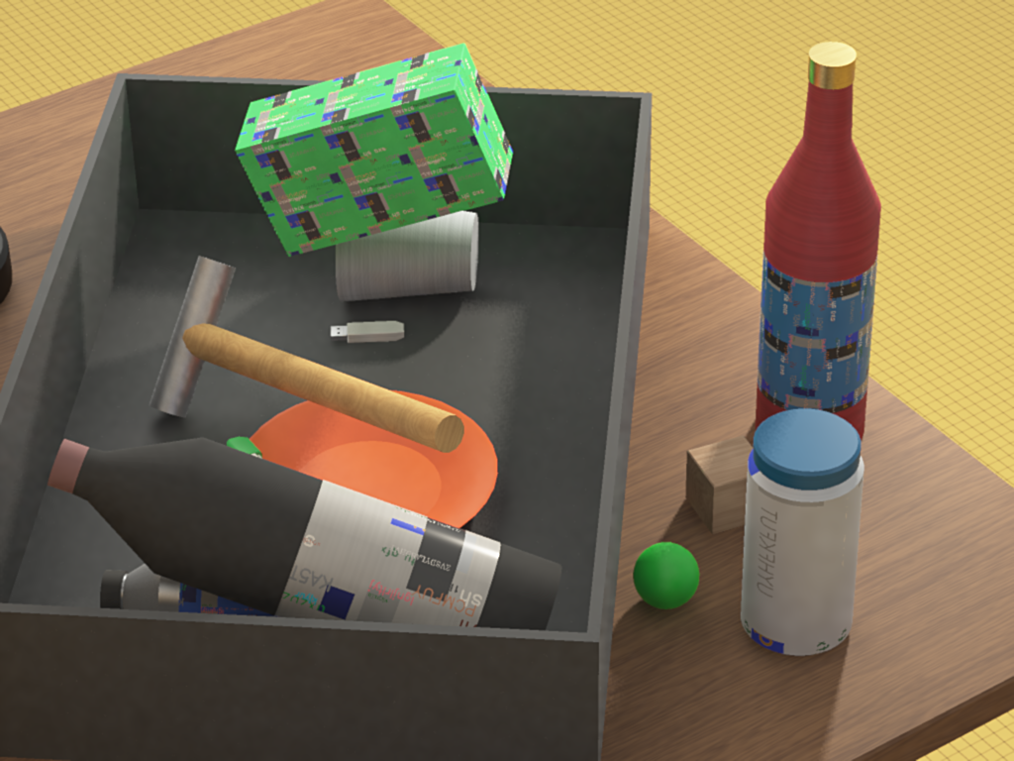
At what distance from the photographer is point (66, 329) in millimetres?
2078

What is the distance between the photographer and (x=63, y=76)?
12.883 ft

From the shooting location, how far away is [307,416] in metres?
2.071

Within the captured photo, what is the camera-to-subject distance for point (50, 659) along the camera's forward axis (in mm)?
1782

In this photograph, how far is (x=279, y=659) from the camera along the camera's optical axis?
1.766 metres

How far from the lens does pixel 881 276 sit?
354.4 centimetres

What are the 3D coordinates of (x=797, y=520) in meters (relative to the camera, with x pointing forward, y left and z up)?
(1.824, -0.177, -0.085)

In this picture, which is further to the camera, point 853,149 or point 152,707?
point 853,149

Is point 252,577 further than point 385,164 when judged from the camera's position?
No

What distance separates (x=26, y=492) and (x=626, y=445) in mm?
401

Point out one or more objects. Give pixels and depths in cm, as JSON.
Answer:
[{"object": "ball", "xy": [665, 576], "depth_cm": 190.8}, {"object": "bottle", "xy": [820, 259], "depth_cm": 195.3}]

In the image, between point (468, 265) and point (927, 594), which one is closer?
point (927, 594)

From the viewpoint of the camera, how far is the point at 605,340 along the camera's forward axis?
2.163 meters

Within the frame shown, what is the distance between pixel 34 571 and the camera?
6.460 feet

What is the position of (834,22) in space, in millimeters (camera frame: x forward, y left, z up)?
(4011, -438, 479)

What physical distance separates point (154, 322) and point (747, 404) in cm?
43.8

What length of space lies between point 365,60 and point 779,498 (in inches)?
31.22

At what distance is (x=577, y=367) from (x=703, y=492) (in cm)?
18.8
